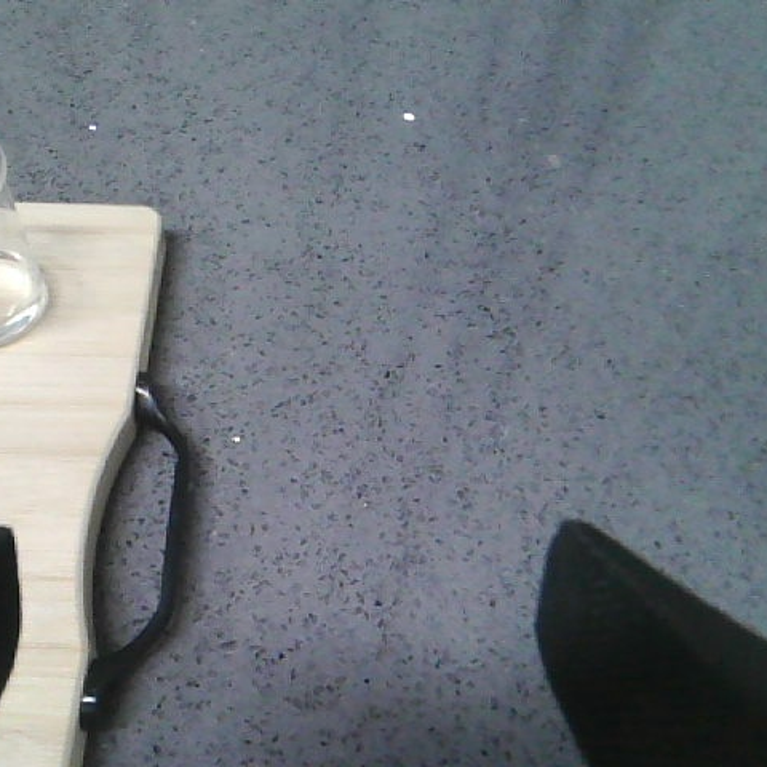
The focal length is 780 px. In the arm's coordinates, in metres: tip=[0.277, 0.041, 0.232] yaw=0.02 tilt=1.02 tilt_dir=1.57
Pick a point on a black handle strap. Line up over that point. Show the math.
Black handle strap: at (107, 671)
Spot straight below the gripper: (291, 759)
Gap right in the picture ≈ -0.049 m
Gap up in the picture ≈ 0.020 m
Picture right, in the arm's axes = (cos(yaw), sin(yaw)) = (cos(0.02), sin(0.02)) = (1.000, 0.020)
Picture up, in the arm's axes = (-sin(yaw), cos(yaw)) = (-0.020, 1.000)
Move = gap right × picture right + gap up × picture up = -0.049 × (1.000, 0.020) + 0.020 × (-0.020, 1.000) = (-0.049, 0.019) m
Goal = tip + move = (0.277, 0.041) + (-0.049, 0.019) = (0.228, 0.060) m
Distance to move = √((-0.049)² + 0.019²) = 0.053 m
Already lined up (within 0.02 m)? 0.053 ≥ 0.02, so no
